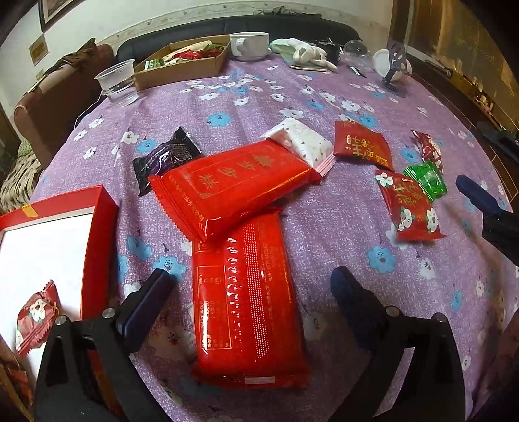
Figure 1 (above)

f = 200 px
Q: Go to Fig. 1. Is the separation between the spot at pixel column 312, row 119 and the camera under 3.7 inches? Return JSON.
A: {"value": false}
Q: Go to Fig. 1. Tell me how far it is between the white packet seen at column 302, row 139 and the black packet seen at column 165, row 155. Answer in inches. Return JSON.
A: {"value_in": 4.5}
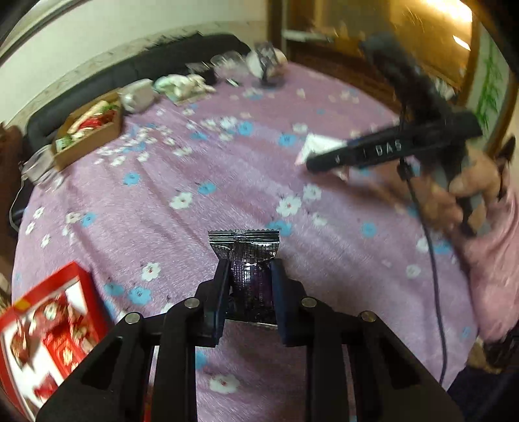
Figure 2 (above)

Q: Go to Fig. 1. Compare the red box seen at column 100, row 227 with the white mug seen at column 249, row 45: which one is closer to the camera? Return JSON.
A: {"value": "red box"}
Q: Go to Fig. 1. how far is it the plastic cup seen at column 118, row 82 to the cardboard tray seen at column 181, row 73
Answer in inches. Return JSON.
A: {"value_in": 4.5}
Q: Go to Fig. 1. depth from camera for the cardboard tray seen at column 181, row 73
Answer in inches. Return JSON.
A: {"value_in": 10.8}
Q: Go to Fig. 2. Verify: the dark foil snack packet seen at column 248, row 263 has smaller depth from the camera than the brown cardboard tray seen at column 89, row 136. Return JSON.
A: {"value": true}
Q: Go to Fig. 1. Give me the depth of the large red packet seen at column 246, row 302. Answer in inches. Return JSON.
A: {"value_in": 3.6}
